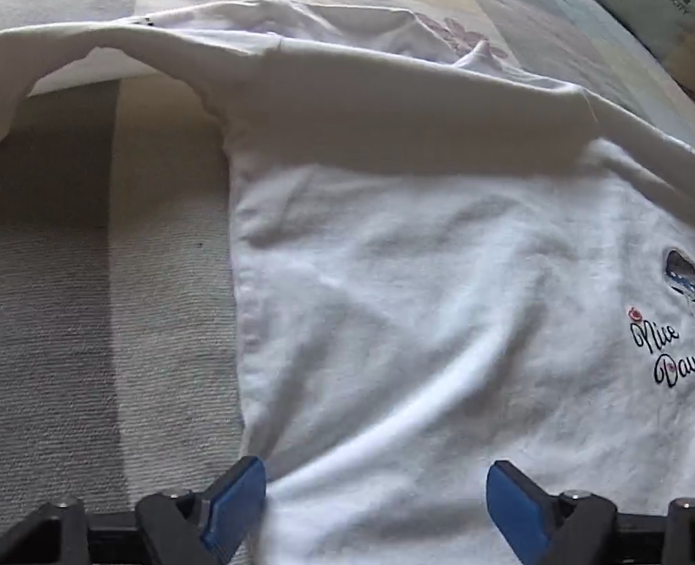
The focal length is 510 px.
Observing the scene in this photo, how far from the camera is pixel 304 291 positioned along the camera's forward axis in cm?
20.3

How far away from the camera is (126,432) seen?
0.149m

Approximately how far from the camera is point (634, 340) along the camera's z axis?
27.0cm

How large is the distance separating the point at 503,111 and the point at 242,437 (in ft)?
0.897

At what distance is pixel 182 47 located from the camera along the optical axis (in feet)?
0.686

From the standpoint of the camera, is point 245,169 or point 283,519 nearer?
point 283,519

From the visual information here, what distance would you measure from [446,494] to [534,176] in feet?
0.760

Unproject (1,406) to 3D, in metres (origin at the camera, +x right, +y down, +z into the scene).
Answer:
(-0.113, 0.036, 0.135)

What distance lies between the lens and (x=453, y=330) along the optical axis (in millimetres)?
224

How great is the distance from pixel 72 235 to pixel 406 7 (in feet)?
1.235

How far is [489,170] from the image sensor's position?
12.05 inches

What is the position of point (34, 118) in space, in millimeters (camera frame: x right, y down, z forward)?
(-146, -81, 200)

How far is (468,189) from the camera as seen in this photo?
0.936 feet

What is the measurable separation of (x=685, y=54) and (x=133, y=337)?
1.057m

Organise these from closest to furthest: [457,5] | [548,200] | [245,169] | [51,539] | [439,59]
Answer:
1. [51,539]
2. [245,169]
3. [548,200]
4. [439,59]
5. [457,5]

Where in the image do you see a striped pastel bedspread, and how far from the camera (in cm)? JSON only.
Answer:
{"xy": [1, 331], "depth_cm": 14.8}

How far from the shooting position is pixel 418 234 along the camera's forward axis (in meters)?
0.248

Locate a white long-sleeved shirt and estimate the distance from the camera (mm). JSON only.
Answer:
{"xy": [435, 295], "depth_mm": 232}

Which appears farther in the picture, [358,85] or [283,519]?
[358,85]
